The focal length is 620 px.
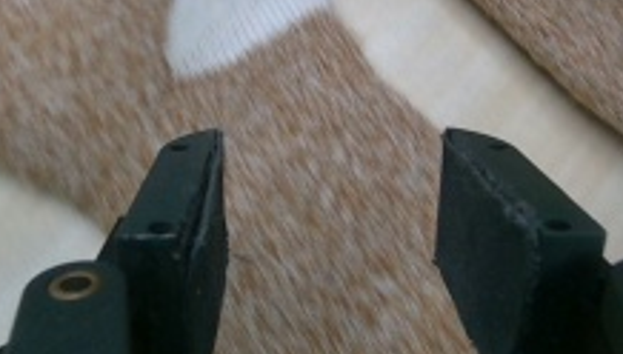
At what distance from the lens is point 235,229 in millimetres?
157

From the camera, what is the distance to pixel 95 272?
0.071 m

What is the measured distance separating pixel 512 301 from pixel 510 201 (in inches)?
0.49

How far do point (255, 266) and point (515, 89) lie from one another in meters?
0.099

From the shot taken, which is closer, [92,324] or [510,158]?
[92,324]

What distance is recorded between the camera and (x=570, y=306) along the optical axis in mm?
74

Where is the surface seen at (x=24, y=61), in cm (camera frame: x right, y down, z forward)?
(-8.3, -3.3, 17.3)

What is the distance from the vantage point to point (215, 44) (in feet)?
0.591

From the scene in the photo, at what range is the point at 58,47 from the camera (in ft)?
0.575

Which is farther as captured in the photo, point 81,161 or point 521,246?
point 81,161

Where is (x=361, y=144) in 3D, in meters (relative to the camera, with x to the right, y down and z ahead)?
(0.013, -0.009, 0.169)

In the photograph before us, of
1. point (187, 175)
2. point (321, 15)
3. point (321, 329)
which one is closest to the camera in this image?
point (187, 175)

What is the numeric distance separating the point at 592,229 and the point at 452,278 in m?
0.029

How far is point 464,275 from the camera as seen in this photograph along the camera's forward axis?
9.4cm

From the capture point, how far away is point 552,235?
71 millimetres

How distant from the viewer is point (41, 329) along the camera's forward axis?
0.062 metres

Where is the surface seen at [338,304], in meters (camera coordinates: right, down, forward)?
(0.006, 0.031, 0.153)

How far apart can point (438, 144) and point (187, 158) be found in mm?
93

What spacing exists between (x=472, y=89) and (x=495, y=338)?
12.2cm

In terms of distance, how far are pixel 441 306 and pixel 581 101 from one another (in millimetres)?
79

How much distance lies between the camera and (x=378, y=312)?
15.3cm

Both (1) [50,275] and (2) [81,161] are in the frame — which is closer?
(1) [50,275]

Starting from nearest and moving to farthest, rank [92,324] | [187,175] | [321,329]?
[92,324], [187,175], [321,329]
